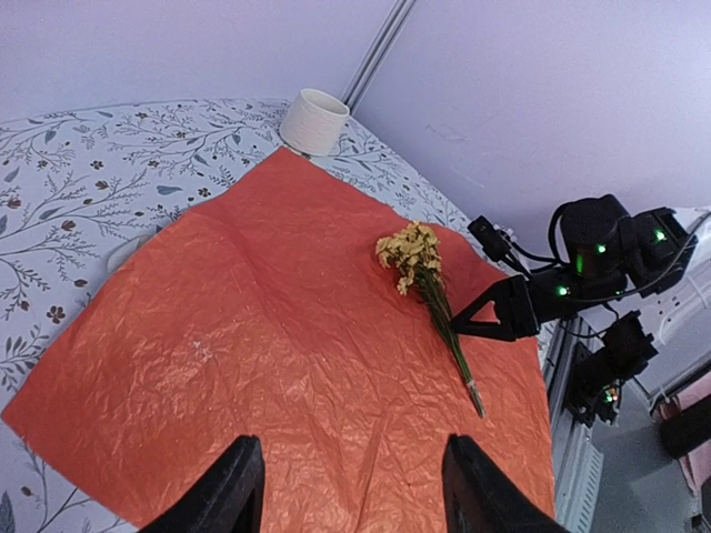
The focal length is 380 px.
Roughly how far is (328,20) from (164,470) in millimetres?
755

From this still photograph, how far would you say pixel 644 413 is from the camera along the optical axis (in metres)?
0.590

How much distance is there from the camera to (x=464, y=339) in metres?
0.476

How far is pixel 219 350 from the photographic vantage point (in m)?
0.290

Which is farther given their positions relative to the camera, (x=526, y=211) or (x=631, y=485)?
(x=526, y=211)

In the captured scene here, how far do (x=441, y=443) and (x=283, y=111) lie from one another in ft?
2.070

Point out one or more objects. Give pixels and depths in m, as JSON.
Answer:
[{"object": "cream mug", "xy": [313, 120], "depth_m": 0.570}]

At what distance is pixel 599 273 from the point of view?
0.312 meters

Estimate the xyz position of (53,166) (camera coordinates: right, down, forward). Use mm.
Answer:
(-346, -111, 336)

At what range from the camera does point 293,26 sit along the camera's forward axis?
1.953 ft

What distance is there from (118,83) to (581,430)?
857 millimetres

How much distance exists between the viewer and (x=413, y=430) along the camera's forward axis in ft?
1.114

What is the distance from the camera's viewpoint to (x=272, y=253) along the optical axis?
0.417 metres

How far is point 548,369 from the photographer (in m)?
0.526

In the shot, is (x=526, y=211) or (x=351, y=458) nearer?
(x=351, y=458)

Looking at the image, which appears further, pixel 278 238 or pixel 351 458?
pixel 278 238

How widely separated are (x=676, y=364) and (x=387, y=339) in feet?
2.341

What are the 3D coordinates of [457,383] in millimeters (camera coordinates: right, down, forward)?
(122, 142, 415)
